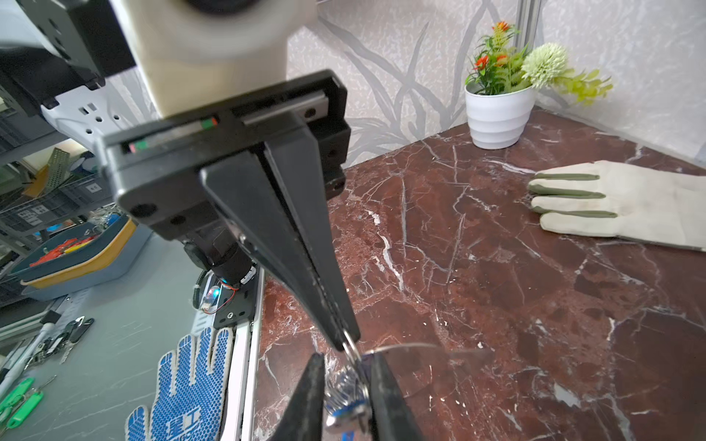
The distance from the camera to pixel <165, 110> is 9.0 centimetres.
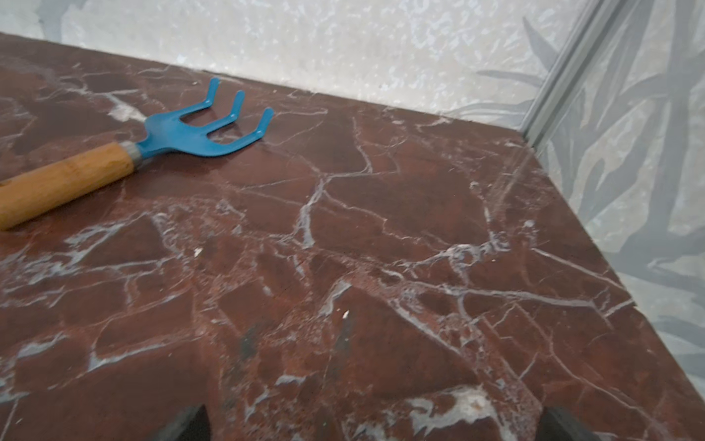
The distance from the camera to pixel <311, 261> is 23.3 centimetres.
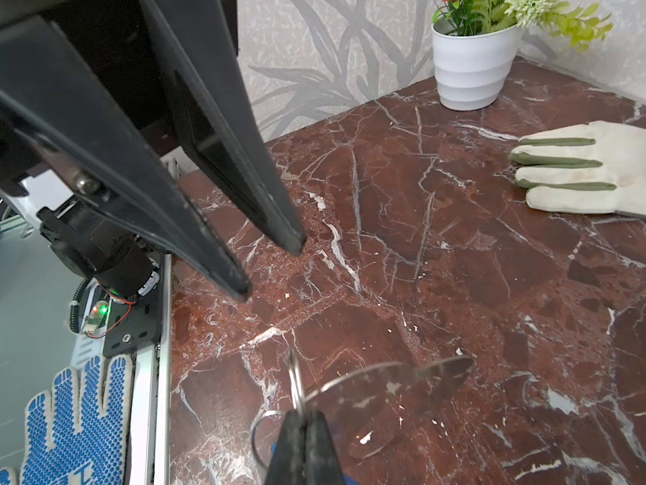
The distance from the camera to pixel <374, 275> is 38.3 centimetres.
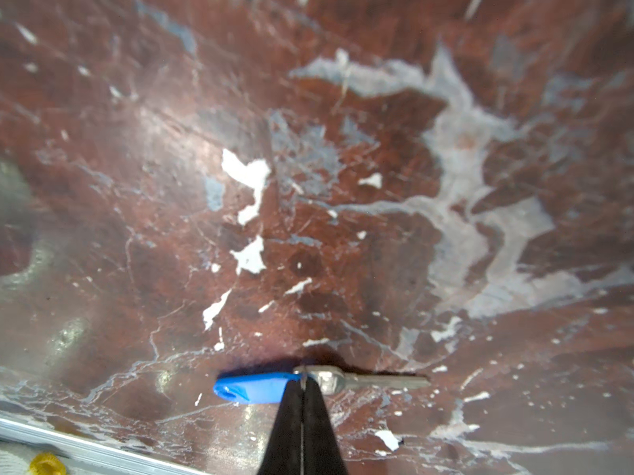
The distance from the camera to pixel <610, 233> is 6.6 centimetres.
